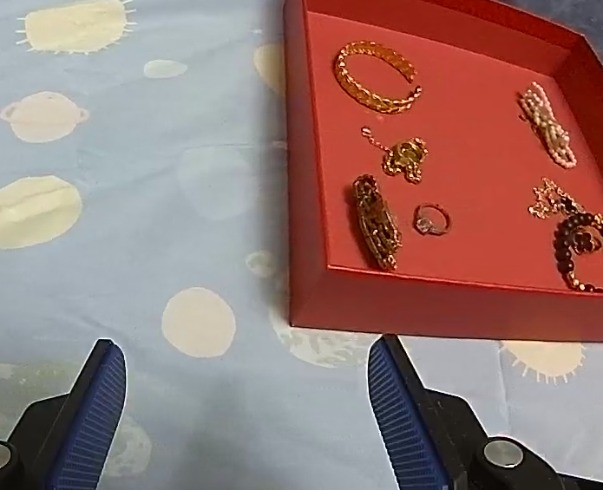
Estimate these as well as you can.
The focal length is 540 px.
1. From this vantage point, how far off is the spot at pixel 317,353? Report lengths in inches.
9 inches
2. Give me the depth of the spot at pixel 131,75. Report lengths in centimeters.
27 centimeters
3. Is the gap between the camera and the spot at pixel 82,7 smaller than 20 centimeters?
no
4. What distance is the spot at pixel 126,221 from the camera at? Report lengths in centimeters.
22 centimeters
